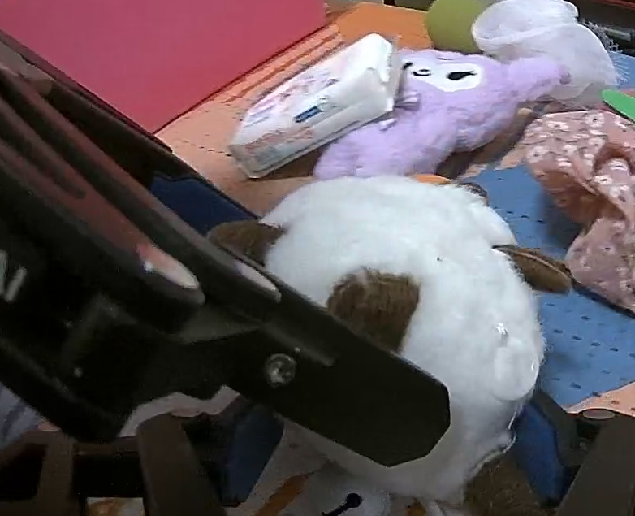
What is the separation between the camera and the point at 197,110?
0.35 m

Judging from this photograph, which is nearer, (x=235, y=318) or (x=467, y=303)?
(x=235, y=318)

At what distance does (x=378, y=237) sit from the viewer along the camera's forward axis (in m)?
0.12

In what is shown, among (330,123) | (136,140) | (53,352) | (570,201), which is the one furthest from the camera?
(330,123)

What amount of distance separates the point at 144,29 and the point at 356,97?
133 mm

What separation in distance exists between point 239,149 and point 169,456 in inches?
7.89

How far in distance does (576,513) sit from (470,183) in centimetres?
20.0

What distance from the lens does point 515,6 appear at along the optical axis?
286 millimetres

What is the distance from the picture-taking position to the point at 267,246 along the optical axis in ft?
0.42

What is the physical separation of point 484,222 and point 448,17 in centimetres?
25.6

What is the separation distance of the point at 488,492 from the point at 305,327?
0.180 ft

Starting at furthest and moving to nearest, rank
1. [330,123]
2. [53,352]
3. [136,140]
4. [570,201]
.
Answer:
[330,123]
[570,201]
[136,140]
[53,352]

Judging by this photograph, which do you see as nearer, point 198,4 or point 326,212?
point 326,212

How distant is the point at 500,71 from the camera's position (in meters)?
0.26

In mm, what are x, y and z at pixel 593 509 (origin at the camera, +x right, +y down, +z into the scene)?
(33, 31, 64)

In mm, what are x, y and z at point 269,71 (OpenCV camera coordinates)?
(-32, -117, 372)

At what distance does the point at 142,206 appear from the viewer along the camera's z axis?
77 mm

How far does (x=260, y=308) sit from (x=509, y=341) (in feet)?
0.18

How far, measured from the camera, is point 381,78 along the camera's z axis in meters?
0.24

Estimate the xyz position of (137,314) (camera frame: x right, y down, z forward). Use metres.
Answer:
(-0.020, 0.006, 0.064)

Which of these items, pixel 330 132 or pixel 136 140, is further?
pixel 330 132

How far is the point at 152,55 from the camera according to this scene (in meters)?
0.31

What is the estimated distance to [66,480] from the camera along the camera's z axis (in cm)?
7.6
